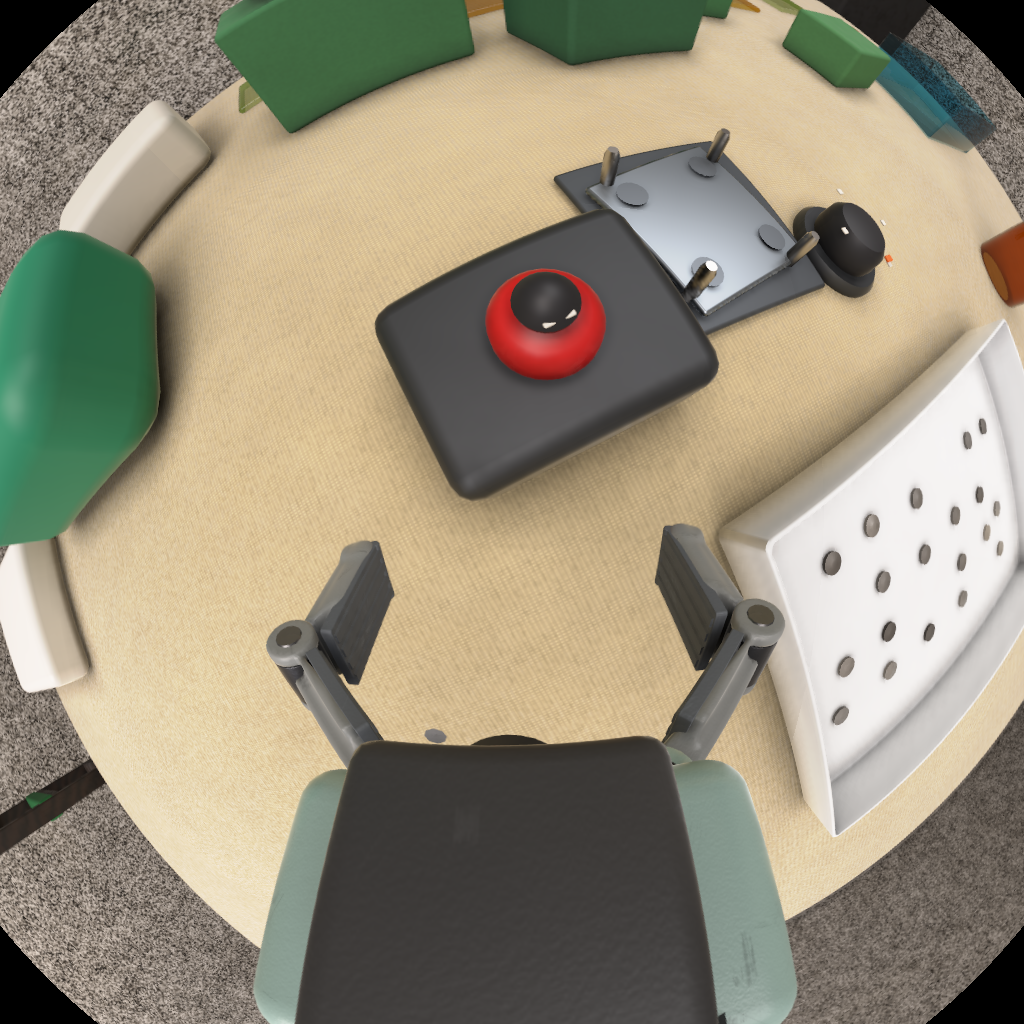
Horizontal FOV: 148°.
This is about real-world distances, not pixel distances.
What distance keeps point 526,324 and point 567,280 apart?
0.03 meters

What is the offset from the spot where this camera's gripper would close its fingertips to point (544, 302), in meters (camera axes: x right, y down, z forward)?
(0.010, -0.105, 0.014)

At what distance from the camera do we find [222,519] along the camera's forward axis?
286 mm

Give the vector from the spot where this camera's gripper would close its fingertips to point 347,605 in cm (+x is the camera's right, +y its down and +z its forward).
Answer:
(-5.0, 0.9, -3.1)

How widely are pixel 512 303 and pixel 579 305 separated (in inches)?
1.17

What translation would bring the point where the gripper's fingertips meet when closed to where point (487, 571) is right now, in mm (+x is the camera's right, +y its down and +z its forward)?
(-20, 24, 135)

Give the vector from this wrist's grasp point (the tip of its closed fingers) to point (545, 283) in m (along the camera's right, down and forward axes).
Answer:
(0.011, -0.114, 0.013)

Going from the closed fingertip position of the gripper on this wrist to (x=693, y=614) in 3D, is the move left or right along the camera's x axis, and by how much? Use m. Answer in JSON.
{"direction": "right", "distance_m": 0.048}

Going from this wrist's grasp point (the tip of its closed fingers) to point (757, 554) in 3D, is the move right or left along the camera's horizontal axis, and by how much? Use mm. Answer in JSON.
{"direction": "right", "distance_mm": 139}

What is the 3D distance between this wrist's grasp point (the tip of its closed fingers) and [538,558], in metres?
0.13

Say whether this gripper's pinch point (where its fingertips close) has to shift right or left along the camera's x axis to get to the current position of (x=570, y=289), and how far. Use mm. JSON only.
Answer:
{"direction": "right", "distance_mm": 22}

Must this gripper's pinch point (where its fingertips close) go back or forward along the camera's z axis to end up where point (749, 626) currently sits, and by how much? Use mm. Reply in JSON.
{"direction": "back", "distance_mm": 53}

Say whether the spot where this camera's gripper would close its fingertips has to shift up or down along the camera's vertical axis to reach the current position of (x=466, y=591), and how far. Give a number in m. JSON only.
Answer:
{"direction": "down", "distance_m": 0.038}

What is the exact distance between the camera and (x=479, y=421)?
0.639ft

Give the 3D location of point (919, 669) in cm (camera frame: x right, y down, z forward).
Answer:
(44.3, 17.1, 24.1)

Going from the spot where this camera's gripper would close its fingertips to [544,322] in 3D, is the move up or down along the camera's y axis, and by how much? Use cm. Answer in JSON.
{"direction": "up", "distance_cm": 9.8}

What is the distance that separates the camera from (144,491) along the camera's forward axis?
29.4 centimetres

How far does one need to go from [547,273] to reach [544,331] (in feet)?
0.09

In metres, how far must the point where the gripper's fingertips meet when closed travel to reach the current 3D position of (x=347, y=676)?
0.07

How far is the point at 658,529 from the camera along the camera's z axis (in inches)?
10.23
